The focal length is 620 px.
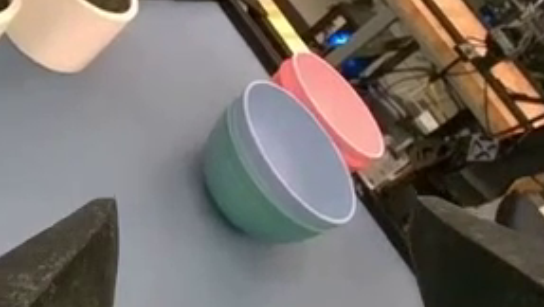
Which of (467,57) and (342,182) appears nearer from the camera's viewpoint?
(342,182)

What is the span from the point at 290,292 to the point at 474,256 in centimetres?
50.2

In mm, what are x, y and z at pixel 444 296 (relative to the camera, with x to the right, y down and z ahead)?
(26, 22, 99)

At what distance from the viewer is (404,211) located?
0.82m

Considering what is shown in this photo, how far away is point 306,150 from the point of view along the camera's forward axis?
630 mm

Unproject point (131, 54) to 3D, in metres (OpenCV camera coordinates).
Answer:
(-0.143, -0.101, 0.608)

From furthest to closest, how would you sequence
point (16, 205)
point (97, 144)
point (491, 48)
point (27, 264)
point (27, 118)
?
1. point (491, 48)
2. point (97, 144)
3. point (27, 118)
4. point (16, 205)
5. point (27, 264)

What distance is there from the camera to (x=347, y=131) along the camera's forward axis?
0.71 meters

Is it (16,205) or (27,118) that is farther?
(27,118)

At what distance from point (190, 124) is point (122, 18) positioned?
0.512ft

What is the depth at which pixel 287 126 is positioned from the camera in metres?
0.62

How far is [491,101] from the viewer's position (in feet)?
6.47

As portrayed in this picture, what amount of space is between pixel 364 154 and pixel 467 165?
5.33 inches

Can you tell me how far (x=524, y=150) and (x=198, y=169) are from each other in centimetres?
36.4

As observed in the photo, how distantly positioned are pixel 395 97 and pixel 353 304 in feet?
7.41

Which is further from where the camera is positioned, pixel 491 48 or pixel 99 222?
pixel 491 48

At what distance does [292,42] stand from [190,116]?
14.17 inches

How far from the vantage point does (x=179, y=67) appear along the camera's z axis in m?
0.67

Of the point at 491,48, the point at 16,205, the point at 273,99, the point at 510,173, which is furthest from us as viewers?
the point at 491,48

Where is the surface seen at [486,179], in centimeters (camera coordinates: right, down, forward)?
(24.4, 2.8, 73.6)

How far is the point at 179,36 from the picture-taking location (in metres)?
0.71

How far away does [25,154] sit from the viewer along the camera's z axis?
42.8 cm

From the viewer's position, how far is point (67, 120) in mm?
481
